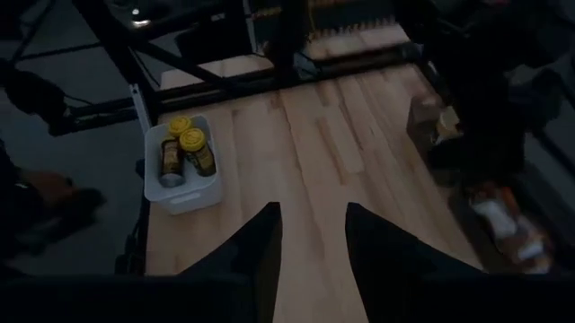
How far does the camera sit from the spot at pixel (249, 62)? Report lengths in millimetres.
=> approx. 878 mm
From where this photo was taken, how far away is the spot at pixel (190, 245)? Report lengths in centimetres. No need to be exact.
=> approx. 57 cm
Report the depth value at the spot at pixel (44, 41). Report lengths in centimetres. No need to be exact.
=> approx. 286 cm
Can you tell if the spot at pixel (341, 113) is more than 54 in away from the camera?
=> no
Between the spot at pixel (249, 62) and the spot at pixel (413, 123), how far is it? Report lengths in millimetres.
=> approx. 508 mm
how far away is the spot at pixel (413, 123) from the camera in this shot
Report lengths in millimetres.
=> approx. 637 mm
